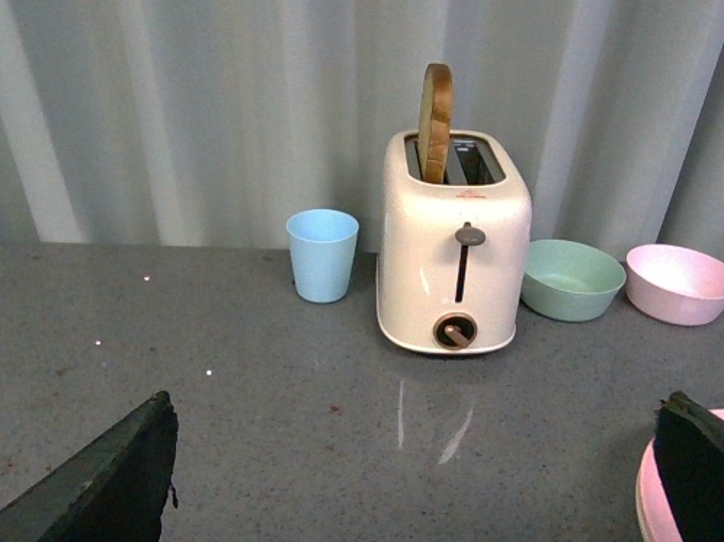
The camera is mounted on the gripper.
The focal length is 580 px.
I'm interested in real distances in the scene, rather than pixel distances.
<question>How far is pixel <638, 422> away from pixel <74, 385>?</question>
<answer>About 19.6 inches.</answer>
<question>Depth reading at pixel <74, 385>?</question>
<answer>Pixel <74, 385> sits about 20.2 inches away.</answer>
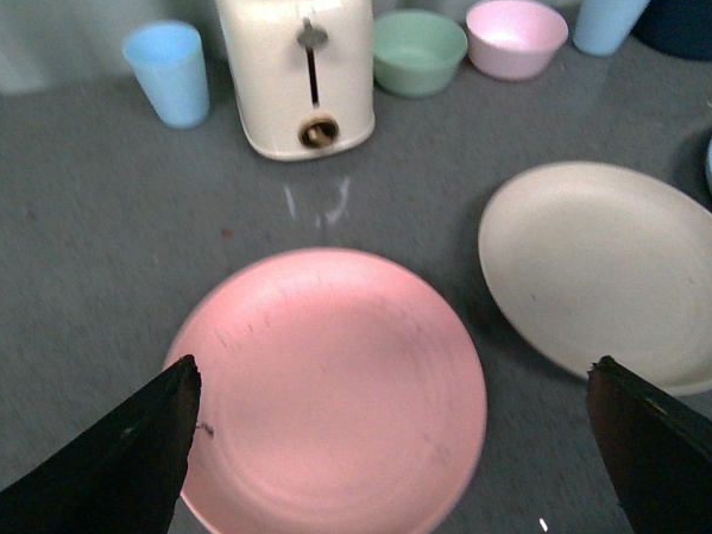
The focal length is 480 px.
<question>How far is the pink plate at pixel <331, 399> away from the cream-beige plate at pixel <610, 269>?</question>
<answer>About 10.4 inches.</answer>
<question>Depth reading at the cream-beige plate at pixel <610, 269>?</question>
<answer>The cream-beige plate at pixel <610, 269> sits about 16.1 inches away.</answer>
